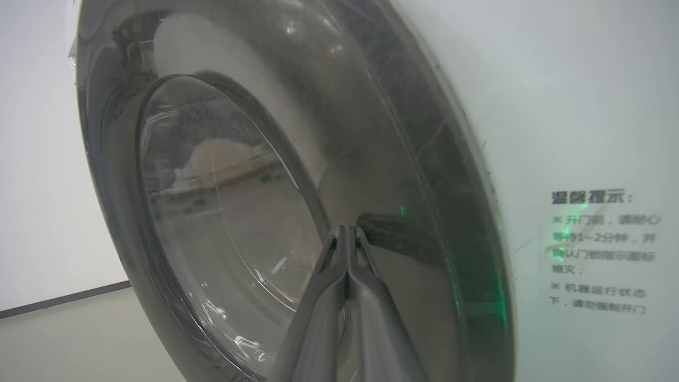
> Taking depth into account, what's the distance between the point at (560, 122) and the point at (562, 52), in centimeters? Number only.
1.7
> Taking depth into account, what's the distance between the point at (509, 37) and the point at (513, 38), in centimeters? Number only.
0.1
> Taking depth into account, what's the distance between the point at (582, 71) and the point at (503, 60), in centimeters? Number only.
1.8
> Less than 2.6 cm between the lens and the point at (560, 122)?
No
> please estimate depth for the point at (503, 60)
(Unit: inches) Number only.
2.6
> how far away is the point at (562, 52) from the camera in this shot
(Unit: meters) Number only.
0.060
